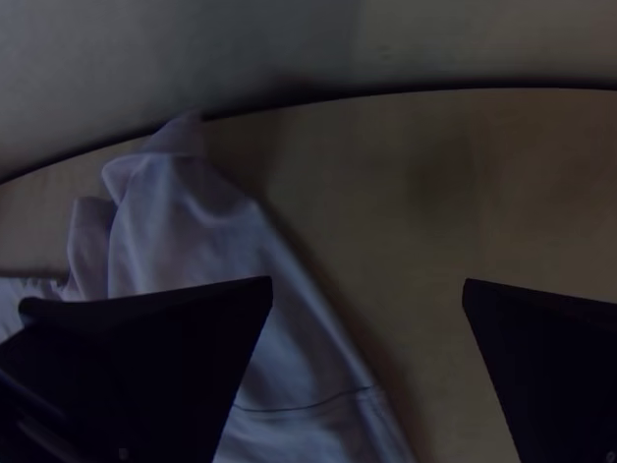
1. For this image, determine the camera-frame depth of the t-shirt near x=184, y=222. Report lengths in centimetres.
about 16.3 cm
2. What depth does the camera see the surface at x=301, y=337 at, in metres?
about 0.149 m
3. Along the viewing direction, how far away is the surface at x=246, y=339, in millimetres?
about 95 mm
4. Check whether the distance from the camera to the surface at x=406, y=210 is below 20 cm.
yes
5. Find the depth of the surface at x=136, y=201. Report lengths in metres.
about 0.163 m
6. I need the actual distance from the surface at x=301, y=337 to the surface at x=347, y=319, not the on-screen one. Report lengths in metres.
about 0.023 m
